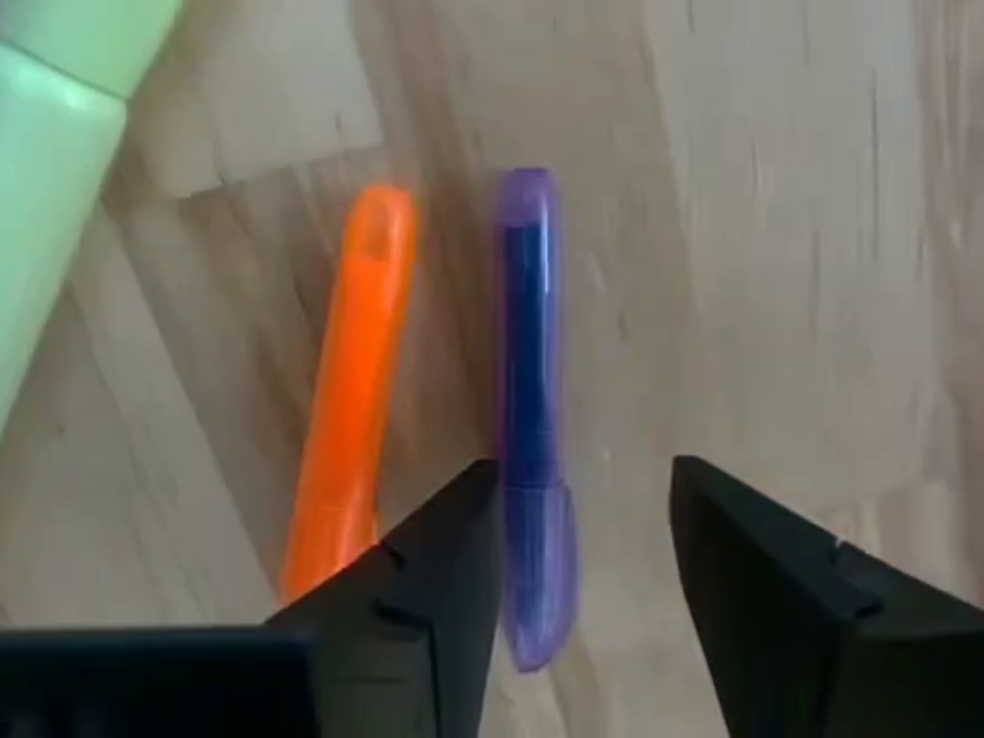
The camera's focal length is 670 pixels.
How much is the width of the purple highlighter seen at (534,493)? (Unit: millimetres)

10mm

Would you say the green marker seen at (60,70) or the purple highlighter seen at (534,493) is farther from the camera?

the purple highlighter

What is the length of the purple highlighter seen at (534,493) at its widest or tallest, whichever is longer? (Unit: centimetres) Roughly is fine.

9cm

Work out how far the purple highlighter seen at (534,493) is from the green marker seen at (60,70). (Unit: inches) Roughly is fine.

4in

